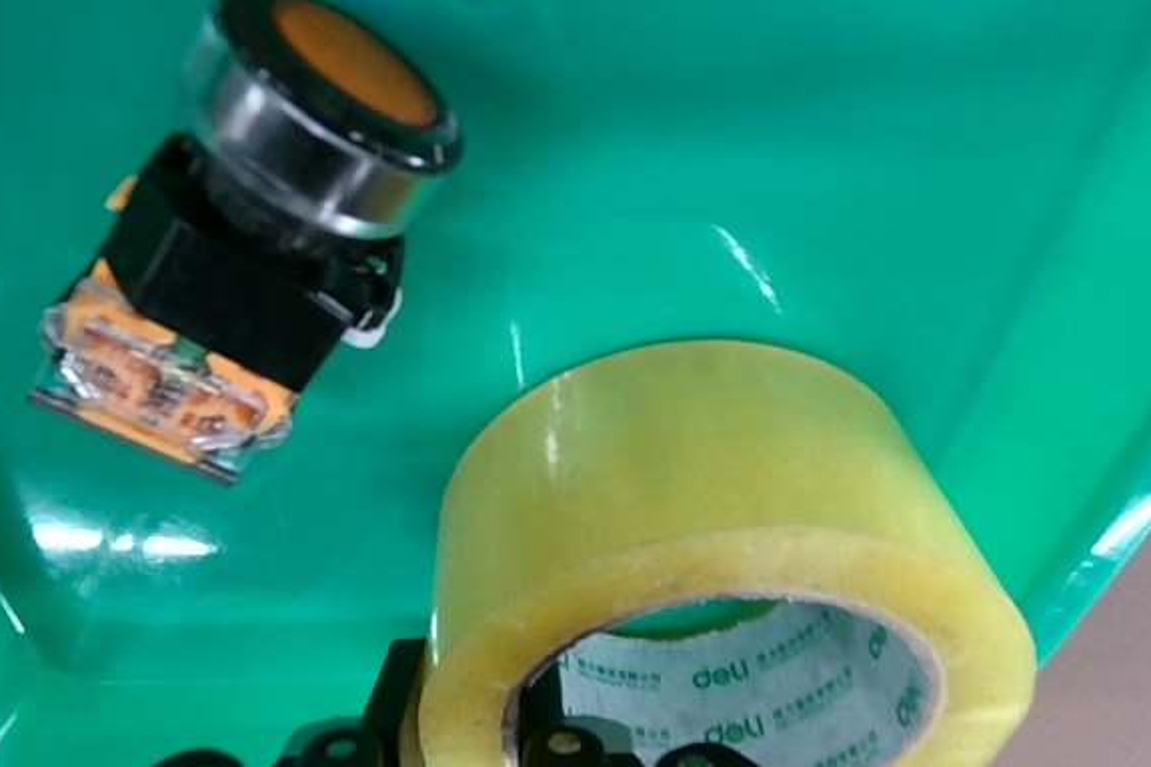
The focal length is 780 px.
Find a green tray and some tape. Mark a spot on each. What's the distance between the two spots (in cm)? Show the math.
Green tray: pixel (847, 133), depth ≈ 12.4 cm
Tape: pixel (701, 527), depth ≈ 11.4 cm
Difference across the image ≈ 6.7 cm
Depth difference = 12.4 - 11.4 = 1.0 cm
Distance = √(difference across the image² + depth difference²) = √(6.7² + 1.0²) = 6.8 cm
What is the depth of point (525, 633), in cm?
12.3
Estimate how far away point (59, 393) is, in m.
0.112
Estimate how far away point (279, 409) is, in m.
0.116
